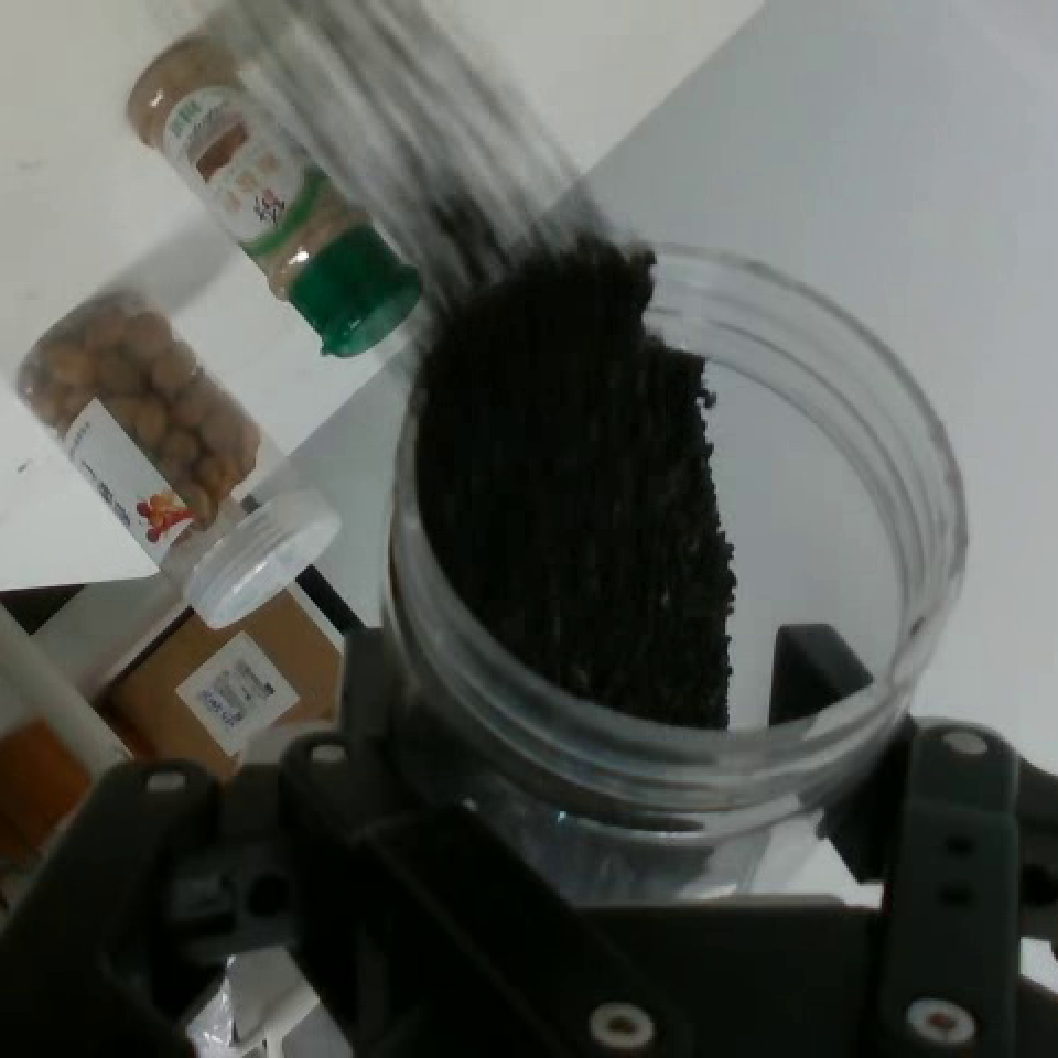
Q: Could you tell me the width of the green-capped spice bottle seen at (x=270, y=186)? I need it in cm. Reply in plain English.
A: Looks like 3.1 cm.
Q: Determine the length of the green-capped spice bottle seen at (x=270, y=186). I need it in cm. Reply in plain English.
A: close to 10.6 cm
